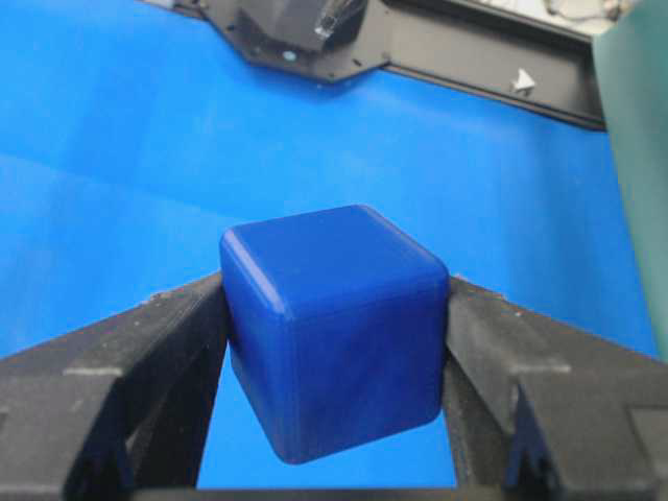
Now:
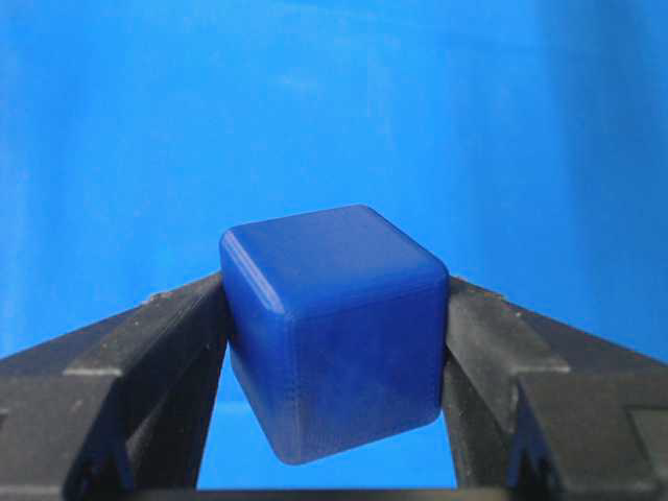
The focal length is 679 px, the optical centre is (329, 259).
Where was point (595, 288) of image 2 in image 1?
out of view
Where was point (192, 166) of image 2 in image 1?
hidden
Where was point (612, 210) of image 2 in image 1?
hidden
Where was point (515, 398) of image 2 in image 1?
on the gripper
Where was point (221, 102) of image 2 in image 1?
hidden
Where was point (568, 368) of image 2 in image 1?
on the gripper
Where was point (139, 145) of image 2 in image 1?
hidden
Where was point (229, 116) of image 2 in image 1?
hidden
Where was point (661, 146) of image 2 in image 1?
hidden
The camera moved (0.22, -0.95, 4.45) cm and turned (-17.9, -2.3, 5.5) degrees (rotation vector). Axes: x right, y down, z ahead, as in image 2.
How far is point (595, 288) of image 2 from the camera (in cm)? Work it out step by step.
In image 1: out of view, so can't triangulate
Estimated depth ≈ 46.4 cm
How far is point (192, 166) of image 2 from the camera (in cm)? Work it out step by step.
In image 1: hidden, so can't triangulate
Estimated depth ≈ 42.7 cm
